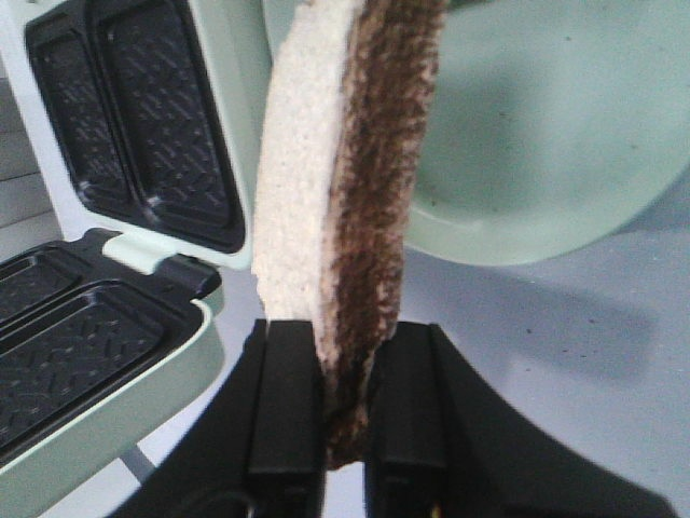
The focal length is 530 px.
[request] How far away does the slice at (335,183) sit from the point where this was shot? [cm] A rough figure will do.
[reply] 10 centimetres
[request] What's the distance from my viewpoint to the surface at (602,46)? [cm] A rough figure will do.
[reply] 16 centimetres
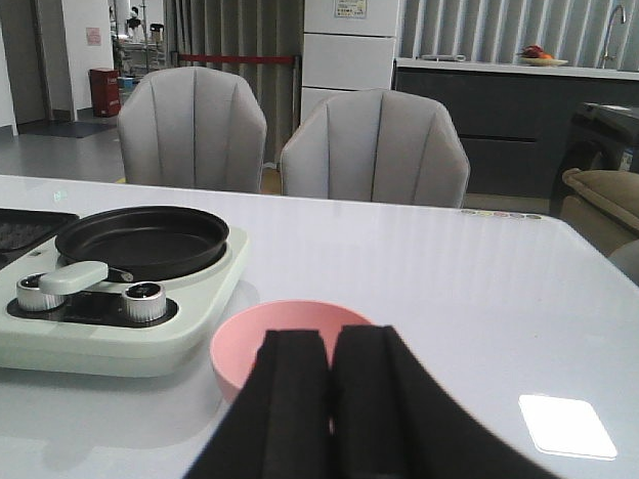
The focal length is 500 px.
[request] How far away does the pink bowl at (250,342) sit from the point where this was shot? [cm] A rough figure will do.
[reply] 41 centimetres
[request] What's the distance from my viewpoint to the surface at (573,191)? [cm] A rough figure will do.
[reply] 160 centimetres
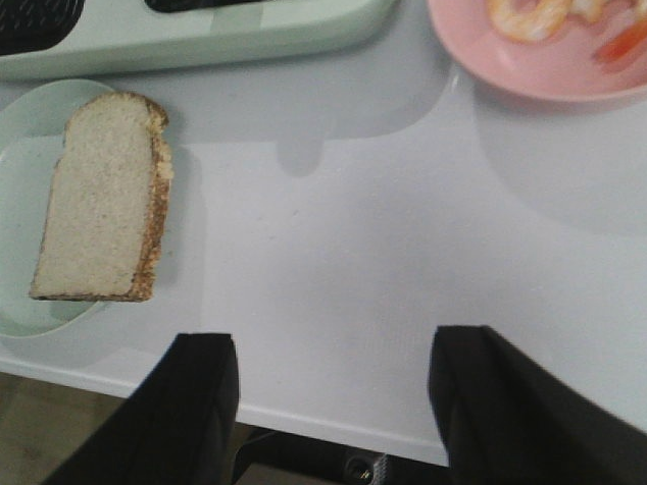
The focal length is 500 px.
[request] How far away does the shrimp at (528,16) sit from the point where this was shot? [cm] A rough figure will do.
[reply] 27 centimetres
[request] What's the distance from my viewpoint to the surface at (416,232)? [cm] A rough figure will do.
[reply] 28 centimetres
